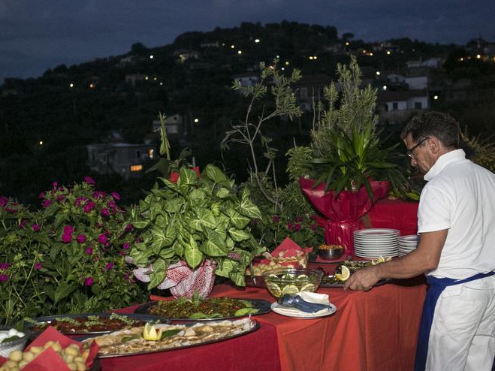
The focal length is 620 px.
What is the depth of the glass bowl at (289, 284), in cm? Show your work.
Endpoints: (265, 287), (322, 275)
Real size ≈ 26.6 cm
Size in the image = √((322 − 265)² + (287 − 275)²) = 58 px
Distance from the camera = focal length × real size / size in the image = 620 × 26.6 / 58 = 284.3 cm
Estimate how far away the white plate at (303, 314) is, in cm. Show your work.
Endpoints: (271, 310), (336, 311)
Real size ≈ 26.9 cm
Size in the image = √((336 − 271)² + (311 − 310)²) = 65 px
Distance from the camera = focal length × real size / size in the image = 620 × 26.9 / 65 = 256.6 cm
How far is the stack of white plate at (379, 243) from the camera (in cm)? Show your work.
Endpoints: (353, 243), (398, 243)
Real size ≈ 26.9 cm
Size in the image = 398 − 353 = 45 px
Distance from the camera = focal length × real size / size in the image = 620 × 26.9 / 45 = 370.6 cm
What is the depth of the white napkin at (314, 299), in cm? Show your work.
Endpoints: (299, 295), (329, 299)
Real size ≈ 13.4 cm
Size in the image = √((329 − 299)² + (299 − 295)²) = 30 px
Distance from the camera = focal length × real size / size in the image = 620 × 13.4 / 30 = 276.9 cm
